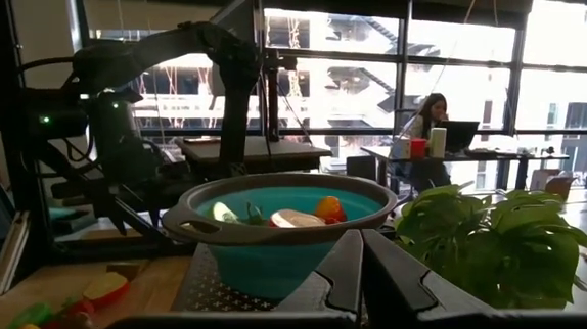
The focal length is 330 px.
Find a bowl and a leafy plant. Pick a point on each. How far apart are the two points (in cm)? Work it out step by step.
Bowl: at (269, 256), depth ≈ 24.1 cm
Leafy plant: at (501, 246), depth ≈ 27.5 cm
Gap across the image ≈ 18.7 cm
Depth gap = 27.5 − 24.1 = 3.4 cm
Distance = √(gap across the image² + depth gap²) = √(18.7² + 3.4²) = 19.0 cm
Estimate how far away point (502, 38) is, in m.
3.951
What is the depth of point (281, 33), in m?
3.522
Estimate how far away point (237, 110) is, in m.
0.659
